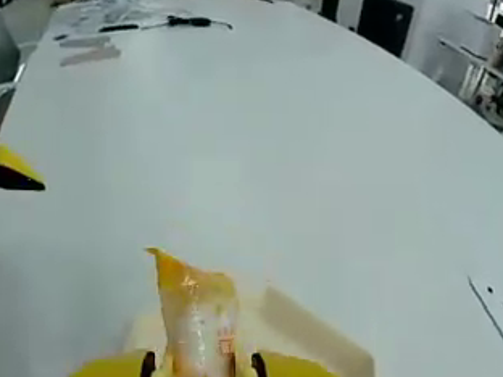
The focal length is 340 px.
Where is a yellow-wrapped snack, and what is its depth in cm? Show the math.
Pixel: (199, 300)
Endpoints: (166, 336), (234, 328)
Size in the image = √((234 − 166)² + (336 − 328)²) = 68 px
True size ≈ 2.5 cm
Distance from the camera = focal length × true size ÷ size in the image = 340 × 2.5 ÷ 68 = 12.5 cm
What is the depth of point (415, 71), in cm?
92.9
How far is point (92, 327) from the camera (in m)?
0.276
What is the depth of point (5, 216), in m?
0.358
